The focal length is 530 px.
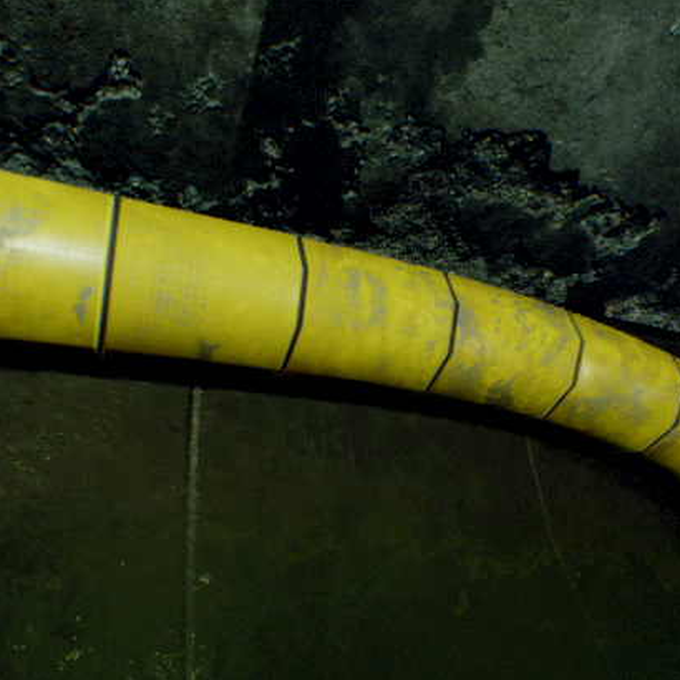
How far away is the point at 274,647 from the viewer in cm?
124

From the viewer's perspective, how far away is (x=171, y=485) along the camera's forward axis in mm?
1413

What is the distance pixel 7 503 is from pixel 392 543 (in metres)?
1.06

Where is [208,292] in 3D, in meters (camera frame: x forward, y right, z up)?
(1.31, -0.33, 0.11)

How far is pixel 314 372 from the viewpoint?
1.51 meters

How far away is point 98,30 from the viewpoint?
1.32m

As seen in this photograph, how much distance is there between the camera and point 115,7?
131 centimetres

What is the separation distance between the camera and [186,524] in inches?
54.1

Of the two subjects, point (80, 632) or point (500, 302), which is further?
point (500, 302)

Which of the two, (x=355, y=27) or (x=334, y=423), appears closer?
(x=355, y=27)

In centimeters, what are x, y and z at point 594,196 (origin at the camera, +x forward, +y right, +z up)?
(198, 90, 50)

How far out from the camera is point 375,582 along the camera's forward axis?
1.47 metres

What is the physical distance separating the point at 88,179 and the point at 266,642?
1337mm

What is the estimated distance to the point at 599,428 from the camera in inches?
73.7

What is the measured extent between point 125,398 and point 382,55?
120 centimetres

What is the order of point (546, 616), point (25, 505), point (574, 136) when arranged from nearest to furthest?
1. point (25, 505)
2. point (546, 616)
3. point (574, 136)

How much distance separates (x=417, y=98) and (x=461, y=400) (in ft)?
3.04

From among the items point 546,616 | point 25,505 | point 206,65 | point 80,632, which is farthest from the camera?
point 546,616

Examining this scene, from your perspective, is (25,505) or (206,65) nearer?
(25,505)

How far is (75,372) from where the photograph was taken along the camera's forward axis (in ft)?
4.74

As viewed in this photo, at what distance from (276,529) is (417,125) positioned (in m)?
1.27

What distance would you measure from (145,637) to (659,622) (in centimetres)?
167

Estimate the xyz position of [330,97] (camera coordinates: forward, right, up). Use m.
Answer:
(1.57, -0.03, 0.68)
